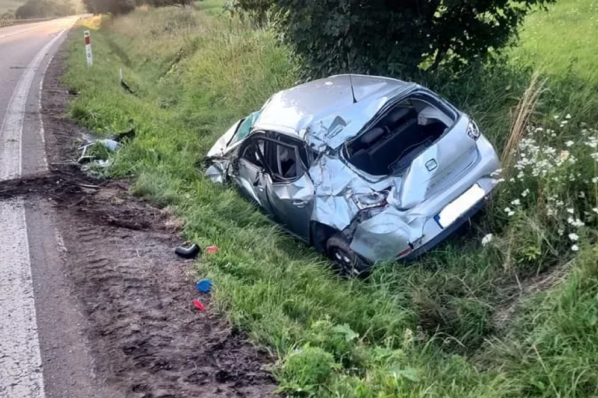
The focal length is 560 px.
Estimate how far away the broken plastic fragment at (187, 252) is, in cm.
450.0
